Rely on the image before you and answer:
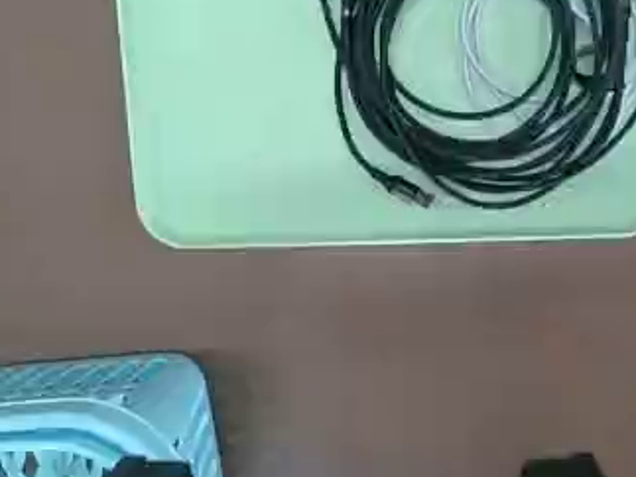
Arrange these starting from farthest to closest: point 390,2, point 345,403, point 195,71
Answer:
1. point 345,403
2. point 195,71
3. point 390,2

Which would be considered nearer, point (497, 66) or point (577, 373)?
point (497, 66)

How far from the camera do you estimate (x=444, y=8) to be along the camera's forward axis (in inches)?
20.10

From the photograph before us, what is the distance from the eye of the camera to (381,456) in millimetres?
585

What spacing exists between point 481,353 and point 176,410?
8.64 inches

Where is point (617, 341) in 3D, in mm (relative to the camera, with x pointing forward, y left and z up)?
(542, -221, -77)

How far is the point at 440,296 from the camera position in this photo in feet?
1.81

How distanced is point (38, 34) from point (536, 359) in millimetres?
424

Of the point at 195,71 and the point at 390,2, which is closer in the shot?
the point at 390,2

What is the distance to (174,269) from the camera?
1.884 feet

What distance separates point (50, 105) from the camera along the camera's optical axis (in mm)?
560

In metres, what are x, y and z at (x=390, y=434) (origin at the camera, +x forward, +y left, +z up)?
(0.580, -0.056, -0.149)

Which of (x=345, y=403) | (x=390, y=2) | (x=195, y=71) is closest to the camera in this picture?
(x=390, y=2)

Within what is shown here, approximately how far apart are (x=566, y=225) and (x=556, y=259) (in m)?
0.03

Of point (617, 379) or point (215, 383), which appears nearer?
point (617, 379)

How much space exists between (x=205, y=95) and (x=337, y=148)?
0.10 metres

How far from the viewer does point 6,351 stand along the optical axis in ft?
1.99

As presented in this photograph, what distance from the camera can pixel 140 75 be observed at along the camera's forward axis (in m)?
0.55

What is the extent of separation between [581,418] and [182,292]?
31.4cm

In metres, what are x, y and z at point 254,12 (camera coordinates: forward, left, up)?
(0.528, 0.042, 0.155)

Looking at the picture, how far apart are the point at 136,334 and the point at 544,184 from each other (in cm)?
31.9

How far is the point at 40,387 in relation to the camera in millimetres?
514

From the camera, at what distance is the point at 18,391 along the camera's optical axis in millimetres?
509
